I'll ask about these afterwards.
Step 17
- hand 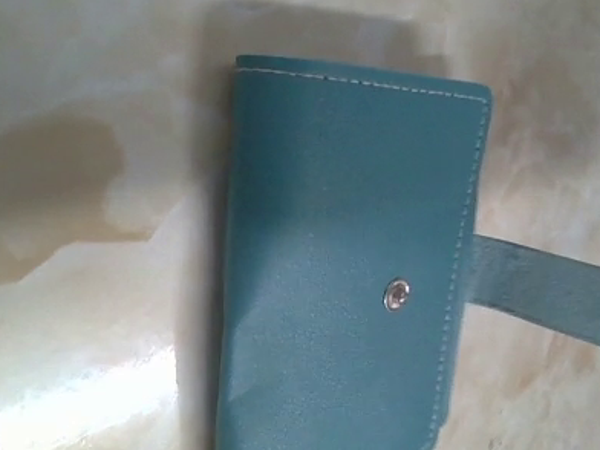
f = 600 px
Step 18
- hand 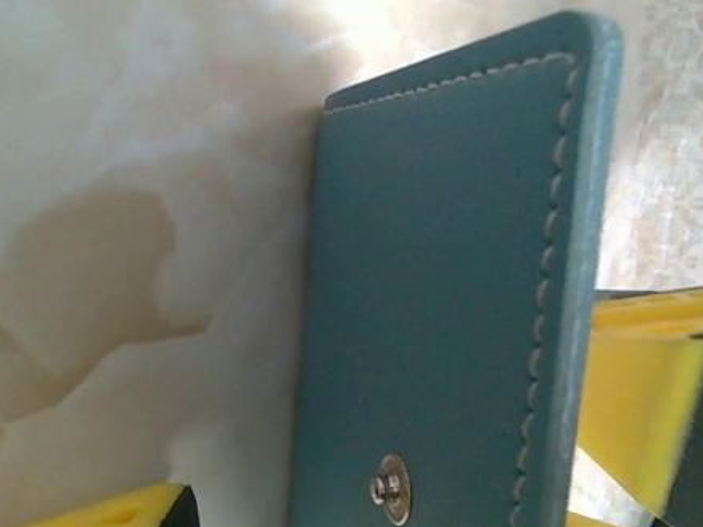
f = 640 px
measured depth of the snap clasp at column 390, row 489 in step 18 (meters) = 0.093
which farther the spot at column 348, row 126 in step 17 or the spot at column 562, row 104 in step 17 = spot at column 562, row 104 in step 17
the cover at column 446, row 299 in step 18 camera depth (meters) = 0.081
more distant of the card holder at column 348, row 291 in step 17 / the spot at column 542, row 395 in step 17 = spot at column 542, row 395 in step 17
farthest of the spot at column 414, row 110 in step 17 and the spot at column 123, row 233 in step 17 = spot at column 414, row 110 in step 17
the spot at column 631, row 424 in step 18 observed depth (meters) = 0.127
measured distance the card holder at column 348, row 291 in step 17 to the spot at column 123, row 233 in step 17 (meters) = 0.053
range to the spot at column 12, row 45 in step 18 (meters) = 0.074
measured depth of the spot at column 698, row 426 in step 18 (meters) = 0.121
